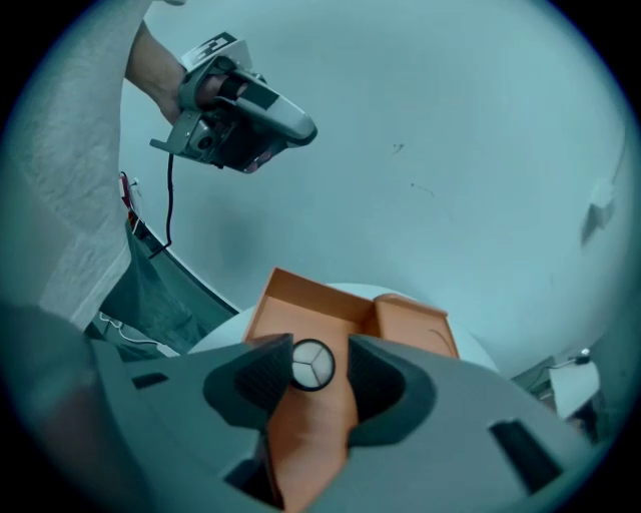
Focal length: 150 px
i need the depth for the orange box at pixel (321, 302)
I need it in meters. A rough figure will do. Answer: Around 0.17 m
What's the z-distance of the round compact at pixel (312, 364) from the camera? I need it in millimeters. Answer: Around 127 mm
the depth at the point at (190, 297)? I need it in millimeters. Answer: Around 728 mm
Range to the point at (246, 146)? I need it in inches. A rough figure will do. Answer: Around 6 in
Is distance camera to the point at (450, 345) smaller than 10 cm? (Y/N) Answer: N
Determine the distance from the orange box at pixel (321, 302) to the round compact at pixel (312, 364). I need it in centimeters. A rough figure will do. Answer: Around 7 cm
